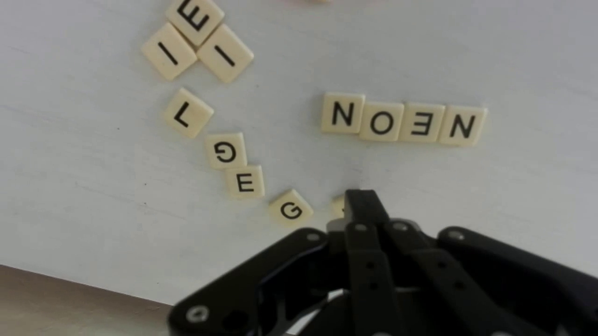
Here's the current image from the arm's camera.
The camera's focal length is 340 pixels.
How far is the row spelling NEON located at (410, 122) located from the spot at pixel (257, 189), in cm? 8.5 centimeters
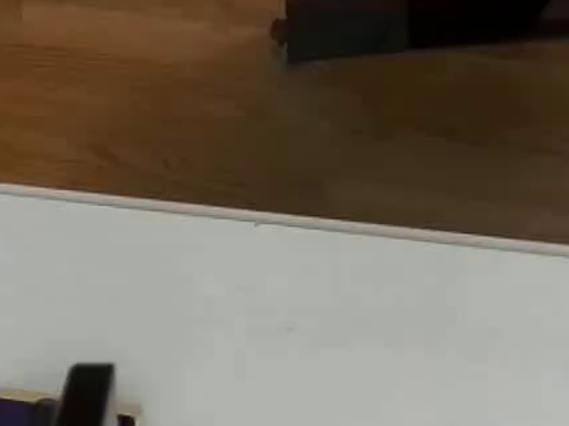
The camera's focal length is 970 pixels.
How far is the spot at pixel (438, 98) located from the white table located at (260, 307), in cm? 64.4 centimeters
